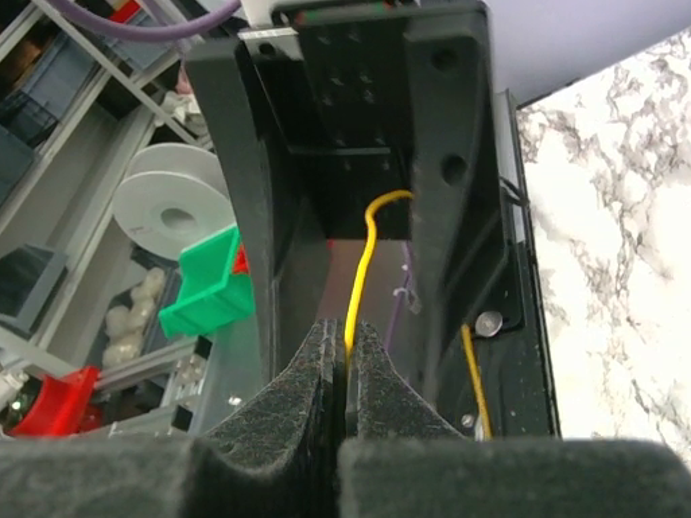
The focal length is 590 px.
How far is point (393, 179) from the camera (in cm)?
22.0
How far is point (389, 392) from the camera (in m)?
0.093
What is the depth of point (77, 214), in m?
2.500
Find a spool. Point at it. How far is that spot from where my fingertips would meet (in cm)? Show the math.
Where the fingertips would meet: pixel (351, 330), depth ≈ 14.9 cm
Spool: pixel (173, 199), depth ≈ 87.2 cm
Ahead = object depth - fingertip depth = 87.2 - 14.9 = 72.3 cm
Right of the fingertips ≈ -29.3 cm
Down from the fingertips ≈ -10.4 cm
Total distance = sqrt(ahead^2 + right^2 + down^2) = sqrt(72.3^2 + (-29.3)^2 + (-10.4)^2) = 78.7 cm
